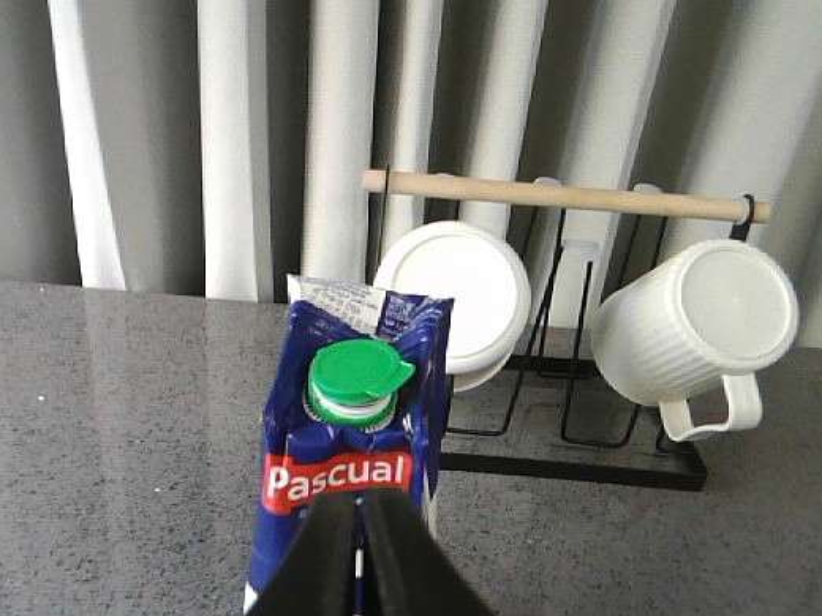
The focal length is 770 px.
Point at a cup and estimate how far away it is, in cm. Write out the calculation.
Pixel: (710, 316)
Edge pixels: (626, 395), (794, 291)
Size in the image = √((794 − 626)² + (395 − 291)²) = 198 px
Real size ≈ 11.4 cm
Depth = focal length × real size ÷ size in the image = 770 × 11.4 ÷ 198 = 44.3 cm
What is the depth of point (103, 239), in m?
0.650
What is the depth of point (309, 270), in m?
0.677
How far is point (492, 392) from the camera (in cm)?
58.2
